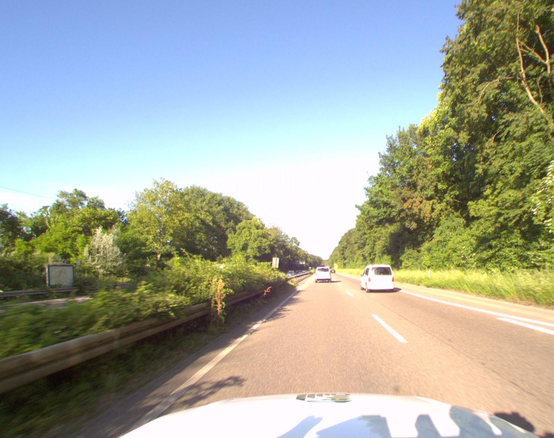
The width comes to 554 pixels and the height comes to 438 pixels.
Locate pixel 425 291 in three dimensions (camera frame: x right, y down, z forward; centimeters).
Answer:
(918, 433, 1893)

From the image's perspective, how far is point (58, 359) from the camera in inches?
150

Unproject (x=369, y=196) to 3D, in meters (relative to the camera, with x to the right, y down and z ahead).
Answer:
(10.66, -2.41, 37.00)

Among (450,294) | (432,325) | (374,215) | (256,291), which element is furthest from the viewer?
(374,215)

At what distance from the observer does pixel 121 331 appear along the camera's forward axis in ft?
16.2

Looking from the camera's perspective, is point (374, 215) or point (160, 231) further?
point (160, 231)

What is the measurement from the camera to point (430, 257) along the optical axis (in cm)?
3299

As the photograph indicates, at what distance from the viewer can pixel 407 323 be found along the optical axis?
8150mm

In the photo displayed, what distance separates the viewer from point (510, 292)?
1329cm

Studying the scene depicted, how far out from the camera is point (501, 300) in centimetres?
1329

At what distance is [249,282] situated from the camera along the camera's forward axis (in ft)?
42.3

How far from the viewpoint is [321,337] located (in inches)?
274

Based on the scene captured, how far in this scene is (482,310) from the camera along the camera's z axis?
10127 mm

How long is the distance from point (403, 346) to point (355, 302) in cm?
833

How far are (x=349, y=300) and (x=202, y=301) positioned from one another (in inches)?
354

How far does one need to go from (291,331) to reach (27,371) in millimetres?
5322

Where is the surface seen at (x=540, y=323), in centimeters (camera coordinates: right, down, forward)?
(688, 264, 755)

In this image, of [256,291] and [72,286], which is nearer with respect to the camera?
[256,291]

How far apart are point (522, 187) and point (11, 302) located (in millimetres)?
23306

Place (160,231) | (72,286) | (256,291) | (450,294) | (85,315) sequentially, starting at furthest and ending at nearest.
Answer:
(160,231), (72,286), (450,294), (256,291), (85,315)

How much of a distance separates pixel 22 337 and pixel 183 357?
2692 millimetres

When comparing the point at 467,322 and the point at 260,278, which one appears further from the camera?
the point at 260,278

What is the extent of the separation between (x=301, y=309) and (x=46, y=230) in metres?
47.3
